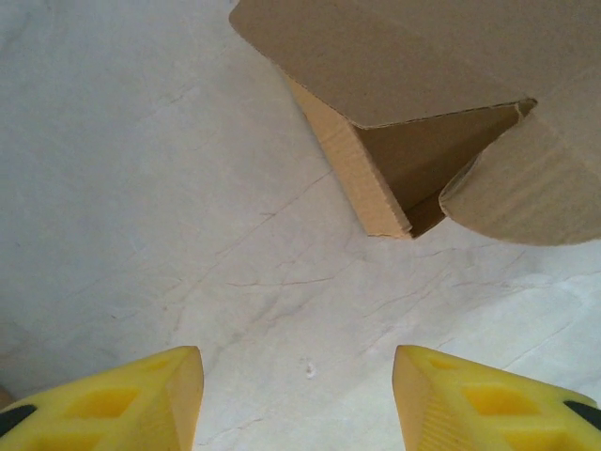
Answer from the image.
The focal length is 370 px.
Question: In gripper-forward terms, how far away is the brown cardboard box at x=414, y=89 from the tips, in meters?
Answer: 0.038 m.

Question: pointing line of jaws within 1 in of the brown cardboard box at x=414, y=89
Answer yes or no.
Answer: No.

